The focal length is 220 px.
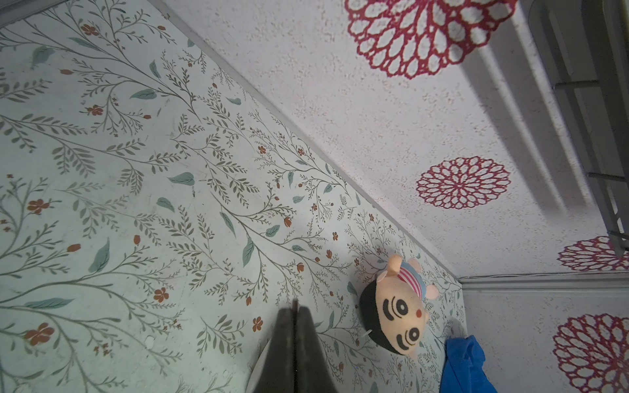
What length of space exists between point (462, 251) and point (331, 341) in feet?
1.833

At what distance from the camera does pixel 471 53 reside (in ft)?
1.027

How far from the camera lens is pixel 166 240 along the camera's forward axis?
0.847ft

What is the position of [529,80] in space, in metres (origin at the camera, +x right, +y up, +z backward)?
(0.334, 0.155, -0.318)

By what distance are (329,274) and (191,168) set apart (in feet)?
0.899

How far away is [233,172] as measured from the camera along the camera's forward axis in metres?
0.334

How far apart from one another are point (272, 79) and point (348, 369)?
49.1 cm

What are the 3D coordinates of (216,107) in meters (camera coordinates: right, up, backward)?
(-0.132, 0.130, -0.349)

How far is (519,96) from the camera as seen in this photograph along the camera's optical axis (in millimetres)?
336

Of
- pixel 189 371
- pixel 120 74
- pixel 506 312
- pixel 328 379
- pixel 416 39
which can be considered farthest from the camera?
pixel 506 312

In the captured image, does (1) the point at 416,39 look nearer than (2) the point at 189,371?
No

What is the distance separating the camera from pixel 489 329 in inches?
27.94

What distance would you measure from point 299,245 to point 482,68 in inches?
14.65

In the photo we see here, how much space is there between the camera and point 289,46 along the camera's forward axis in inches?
14.38

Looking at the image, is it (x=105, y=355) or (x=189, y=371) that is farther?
(x=189, y=371)

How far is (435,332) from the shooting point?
530 millimetres

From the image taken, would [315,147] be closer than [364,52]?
No

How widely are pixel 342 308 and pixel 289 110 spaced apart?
0.369 meters

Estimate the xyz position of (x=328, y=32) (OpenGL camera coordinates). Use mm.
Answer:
(44, 233, -337)

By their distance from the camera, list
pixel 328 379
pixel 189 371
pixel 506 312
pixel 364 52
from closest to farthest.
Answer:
pixel 328 379, pixel 189 371, pixel 364 52, pixel 506 312

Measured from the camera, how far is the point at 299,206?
1.282 ft

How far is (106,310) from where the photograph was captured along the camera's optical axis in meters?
0.212

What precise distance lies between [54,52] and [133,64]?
74 mm
